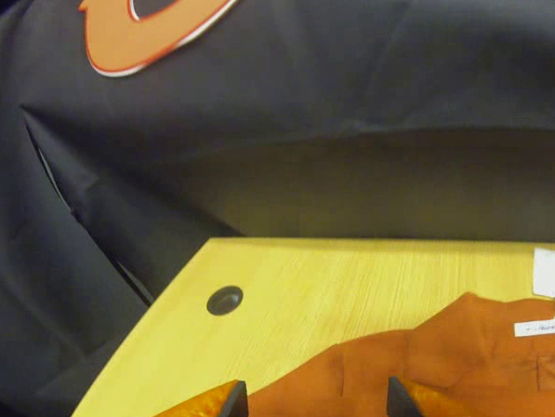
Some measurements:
Q: Is the wooden table at (314, 287) farther from the camera than the surface at (370, 346), or is it the other way around?
A: the wooden table at (314, 287)
Q: Work out which of the surface at (459, 294) and the surface at (222, 208) is closer to the camera.
A: the surface at (459, 294)
Q: Roughly how far is the wooden table at (314, 287) from the surface at (459, 294) in the actual scene?
A: around 0.167 m
Q: What's the distance between the surface at (370, 346) and the surface at (518, 236)?
A: around 0.243 m
Q: What is the Euclidean distance between the surface at (145, 128) and the surface at (269, 189)?
A: around 0.185 m
Q: How far from the camera would you say the surface at (284, 182) is?
A: around 0.353 m
Q: How much distance separates the camera from the surface at (269, 189)?
A: around 0.370 m
Q: How far from the camera would you say the surface at (518, 236) is?
A: around 0.277 m
